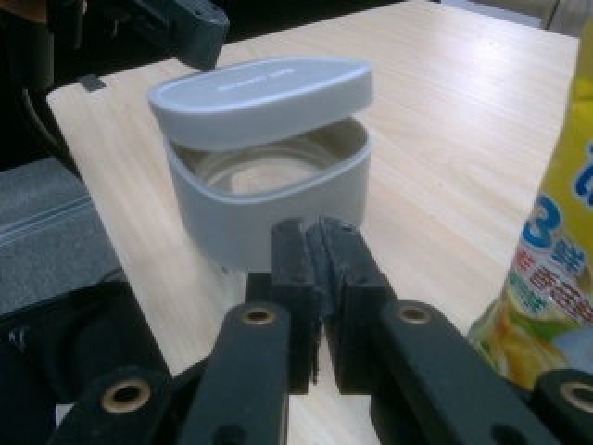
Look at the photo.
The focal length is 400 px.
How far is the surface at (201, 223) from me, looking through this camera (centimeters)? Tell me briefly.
The camera sees the surface at (201, 223) at a depth of 15.0 cm.
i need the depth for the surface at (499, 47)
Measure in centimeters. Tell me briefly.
Relative to the camera, the surface at (499, 47) sits at a depth of 50.1 cm.
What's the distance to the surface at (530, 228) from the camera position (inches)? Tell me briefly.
The surface at (530, 228) lies at roughly 5.6 in from the camera.
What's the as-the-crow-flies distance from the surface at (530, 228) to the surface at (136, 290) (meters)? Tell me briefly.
The distance separating the surface at (530, 228) and the surface at (136, 290) is roughly 0.198 m.
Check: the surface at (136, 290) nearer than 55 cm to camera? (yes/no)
Yes.
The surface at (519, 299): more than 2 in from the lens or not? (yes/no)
Yes.
